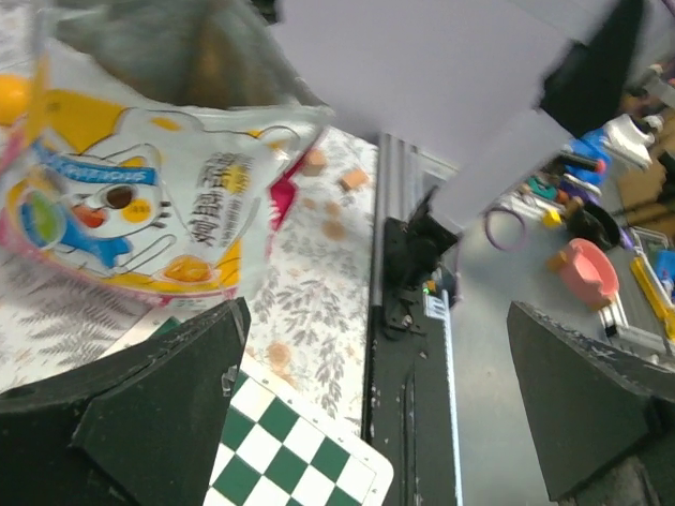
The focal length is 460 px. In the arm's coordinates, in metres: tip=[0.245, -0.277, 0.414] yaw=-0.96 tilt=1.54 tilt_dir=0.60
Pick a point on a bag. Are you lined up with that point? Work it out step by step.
Bag: at (141, 195)
Spot straight below the gripper: below the picture
Error right in the picture ≈ -0.110 m
Error up in the picture ≈ 0.186 m
Picture right, in the arm's axes = (cos(yaw), sin(yaw)) = (cos(-0.96), sin(-0.96)) = (0.574, -0.819)
Picture up, in the arm's axes = (-sin(yaw), cos(yaw)) = (0.819, 0.574)
Move = error right × picture right + error up × picture up = -0.110 × (0.574, -0.819) + 0.186 × (0.819, 0.574) = (0.089, 0.197) m
New position = tip + move = (0.245, -0.277) + (0.089, 0.197) = (0.334, -0.080) m
Length of the move = √(0.089² + 0.197²) = 0.216 m
Lined up (within 0.02 m)? 0.216 ≥ 0.02, so no
